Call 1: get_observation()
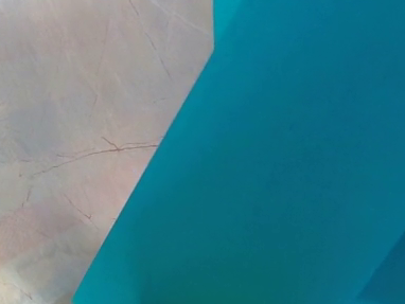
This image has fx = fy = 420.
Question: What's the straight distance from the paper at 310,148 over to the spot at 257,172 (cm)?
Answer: 1.0 cm

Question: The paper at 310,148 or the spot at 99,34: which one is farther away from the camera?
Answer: the spot at 99,34

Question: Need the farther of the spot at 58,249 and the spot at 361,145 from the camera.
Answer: the spot at 58,249

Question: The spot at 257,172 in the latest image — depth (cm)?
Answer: 7.9 cm

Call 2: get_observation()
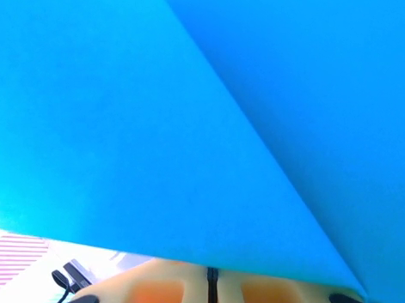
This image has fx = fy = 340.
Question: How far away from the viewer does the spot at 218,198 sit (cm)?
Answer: 6.3 cm

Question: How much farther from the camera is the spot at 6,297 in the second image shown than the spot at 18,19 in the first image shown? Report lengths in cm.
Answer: 51.7 cm

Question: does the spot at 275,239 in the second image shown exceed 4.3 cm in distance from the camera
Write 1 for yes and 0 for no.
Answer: 1

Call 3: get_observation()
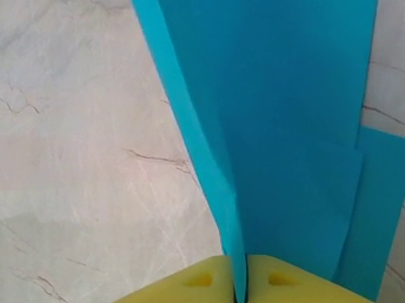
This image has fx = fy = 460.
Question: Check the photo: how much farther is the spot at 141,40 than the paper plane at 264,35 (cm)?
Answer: 3.9 cm

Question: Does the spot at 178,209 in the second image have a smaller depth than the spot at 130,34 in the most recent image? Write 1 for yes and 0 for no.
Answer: 1

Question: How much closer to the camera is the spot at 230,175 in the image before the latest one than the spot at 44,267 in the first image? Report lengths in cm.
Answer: 13.5 cm

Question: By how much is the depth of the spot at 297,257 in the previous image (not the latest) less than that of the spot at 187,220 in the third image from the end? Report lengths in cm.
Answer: 2.1 cm

